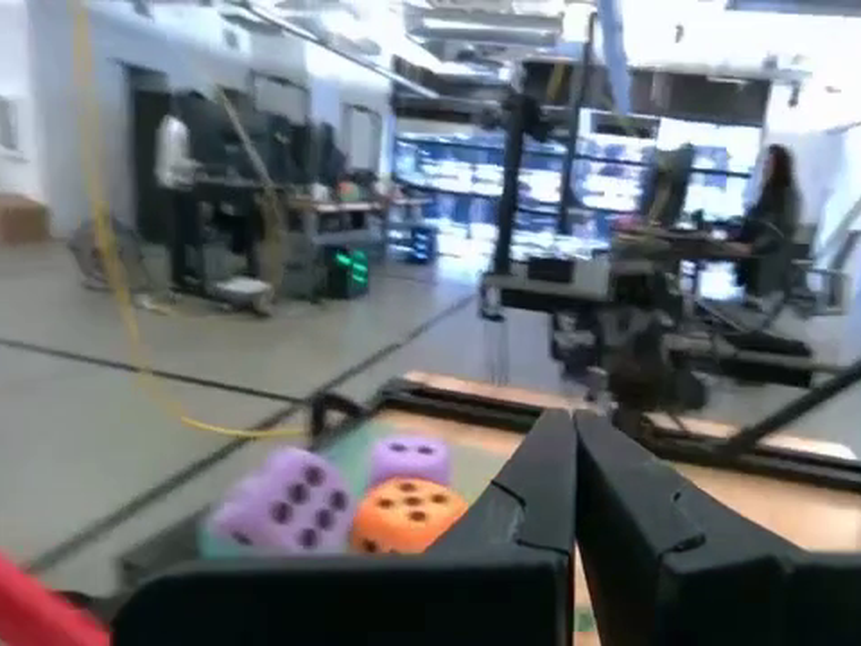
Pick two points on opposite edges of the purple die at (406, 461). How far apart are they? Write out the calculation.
Actual size ≈ 7.3 cm
Edge pixels: (371, 462), (448, 460)
Apparent size = √((448 - 371)² + (462 - 460)²) = 77 px
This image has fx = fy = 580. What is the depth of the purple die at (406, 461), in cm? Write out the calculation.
Distance = focal length · actual size / apparent size = 580 · 7.3 / 77 = 55.0 cm
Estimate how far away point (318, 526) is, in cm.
44.0
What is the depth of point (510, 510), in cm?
6.8
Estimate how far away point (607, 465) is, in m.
0.08
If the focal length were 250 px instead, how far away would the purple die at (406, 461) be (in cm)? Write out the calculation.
Distance = focal length · actual size / apparent size = 250 · 7.3 / 77 = 23.7 cm
